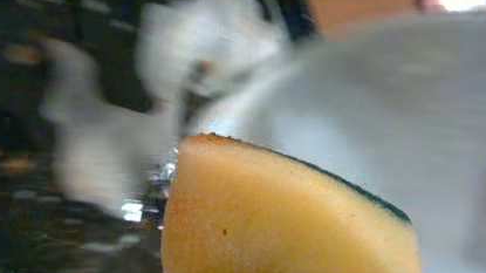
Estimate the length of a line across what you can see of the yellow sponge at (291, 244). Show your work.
Actual span ≈ 5.6 cm
Opposite edges: (164, 229), (418, 259)
Apparent span = √((418 − 164)² + (259 − 229)²) = 256 px
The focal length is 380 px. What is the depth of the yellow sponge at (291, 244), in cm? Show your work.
Distance from the camera = focal length × actual span / apparent span = 380 × 5.6 / 256 = 8.3 cm
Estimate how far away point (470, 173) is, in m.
0.154
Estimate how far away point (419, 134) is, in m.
0.140
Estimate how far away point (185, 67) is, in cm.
22.0
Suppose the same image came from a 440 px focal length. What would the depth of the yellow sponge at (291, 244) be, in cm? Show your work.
Distance from the camera = focal length × actual span / apparent span = 440 × 5.6 / 256 = 9.6 cm
